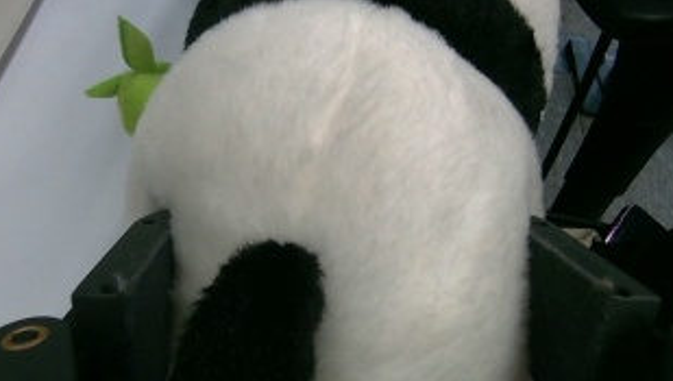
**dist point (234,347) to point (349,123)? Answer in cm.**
4 cm or so.

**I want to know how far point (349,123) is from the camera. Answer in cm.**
It's 8 cm away.

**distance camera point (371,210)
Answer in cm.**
Roughly 7 cm.

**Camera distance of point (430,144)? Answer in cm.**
The depth is 8 cm.

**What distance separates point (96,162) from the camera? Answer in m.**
That's 0.23 m.

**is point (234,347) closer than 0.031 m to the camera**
No

